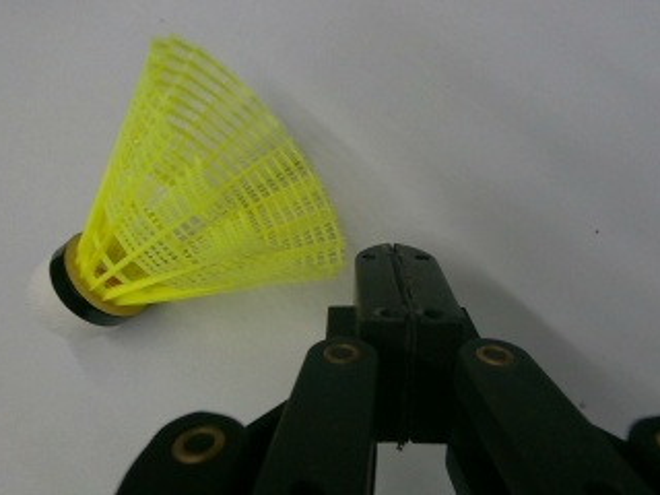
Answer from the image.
The spot at (x=582, y=366) vs the spot at (x=141, y=345): is the first one farther from the camera? Answer yes or no.
no

Depth reading at the spot at (x=646, y=58)?
approx. 12.8 cm

So how far away from us is the spot at (x=126, y=260) in this picture?
approx. 10.2 cm

